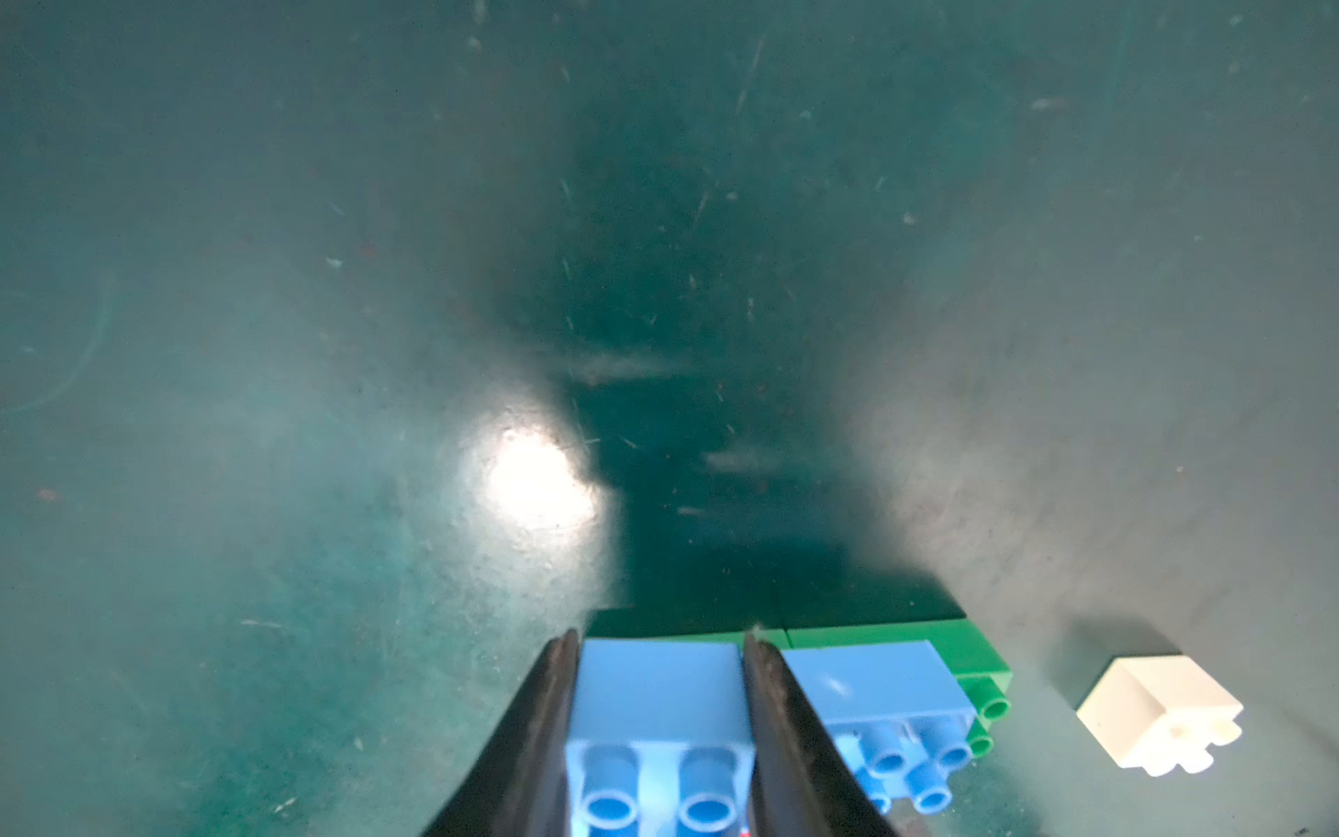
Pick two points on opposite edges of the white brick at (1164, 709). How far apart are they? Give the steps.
True size ≈ 4.5 cm
Edge pixels: (1117, 764), (1202, 668)
Size in pixels = sqrt((1202 - 1117)^2 + (764 - 668)^2) = 128 px
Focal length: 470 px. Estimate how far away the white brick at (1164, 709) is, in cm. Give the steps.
Depth = focal length * true size / size in pixels = 470 * 4.5 / 128 = 16.5 cm
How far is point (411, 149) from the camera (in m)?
0.084
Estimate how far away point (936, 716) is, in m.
0.111
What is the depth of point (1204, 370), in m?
0.123
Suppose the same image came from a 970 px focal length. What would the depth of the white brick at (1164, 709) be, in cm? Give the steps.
Depth = focal length * true size / size in pixels = 970 * 4.5 / 128 = 34.1 cm
